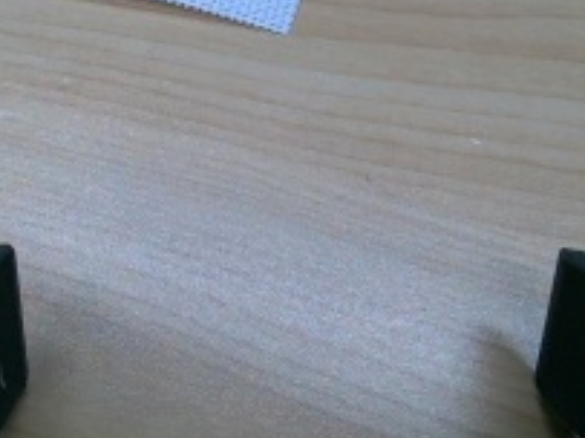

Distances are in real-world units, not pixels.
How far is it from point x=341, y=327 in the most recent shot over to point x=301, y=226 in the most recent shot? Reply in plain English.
I'd say 0.8 in.
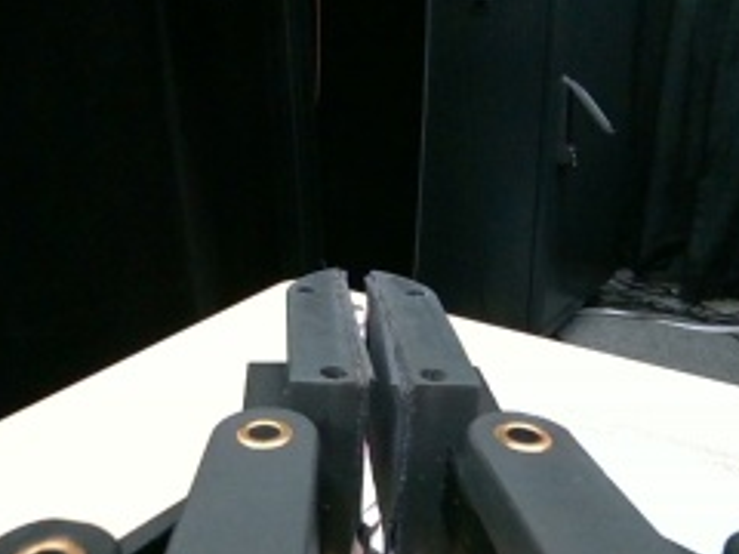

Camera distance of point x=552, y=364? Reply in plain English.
Looks like 19.9 in.
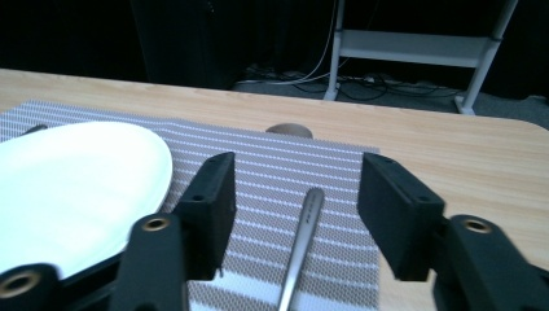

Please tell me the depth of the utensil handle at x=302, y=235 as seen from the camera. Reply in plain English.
Approximately 7.4 in.
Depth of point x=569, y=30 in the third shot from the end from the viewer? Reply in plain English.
Approximately 5.8 in.
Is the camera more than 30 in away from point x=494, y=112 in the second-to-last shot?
yes
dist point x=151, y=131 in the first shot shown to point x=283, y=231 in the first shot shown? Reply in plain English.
Estimated: 1.4 in.
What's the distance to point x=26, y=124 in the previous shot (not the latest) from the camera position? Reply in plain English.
Looks like 42.5 in.
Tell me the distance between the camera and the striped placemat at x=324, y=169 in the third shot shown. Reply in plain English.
Maybe 9.6 in.
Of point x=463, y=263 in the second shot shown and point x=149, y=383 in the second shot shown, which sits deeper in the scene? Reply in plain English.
point x=463, y=263 in the second shot shown
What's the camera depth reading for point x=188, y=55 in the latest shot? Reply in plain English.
Looks like 55.0 in.
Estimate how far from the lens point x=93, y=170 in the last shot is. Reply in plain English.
Roughly 9.6 in.
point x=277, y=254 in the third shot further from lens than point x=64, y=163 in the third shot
no
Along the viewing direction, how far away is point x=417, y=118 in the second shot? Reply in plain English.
55.5 in or so.
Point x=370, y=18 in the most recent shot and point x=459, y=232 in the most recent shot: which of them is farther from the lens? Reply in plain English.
Farther: point x=370, y=18 in the most recent shot
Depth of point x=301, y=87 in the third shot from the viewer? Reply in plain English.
I'd estimate 71.6 in.
